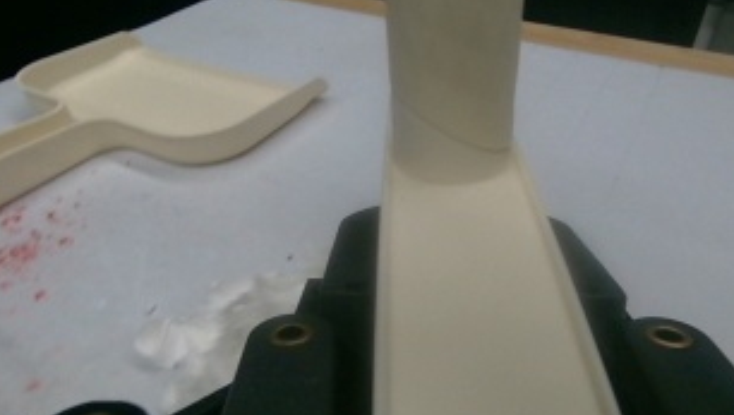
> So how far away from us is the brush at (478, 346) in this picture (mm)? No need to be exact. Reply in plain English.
In camera coordinates, the brush at (478, 346) has a depth of 73 mm.
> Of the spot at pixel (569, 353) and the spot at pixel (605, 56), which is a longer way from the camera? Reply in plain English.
Of the spot at pixel (569, 353) and the spot at pixel (605, 56), the camera is farther from the spot at pixel (605, 56).
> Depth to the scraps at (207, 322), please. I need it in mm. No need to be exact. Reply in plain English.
From the viewpoint of this photo, the scraps at (207, 322) is 194 mm away.
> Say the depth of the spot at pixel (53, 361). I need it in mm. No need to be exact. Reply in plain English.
Seen from the camera, the spot at pixel (53, 361) lies at a depth of 185 mm.
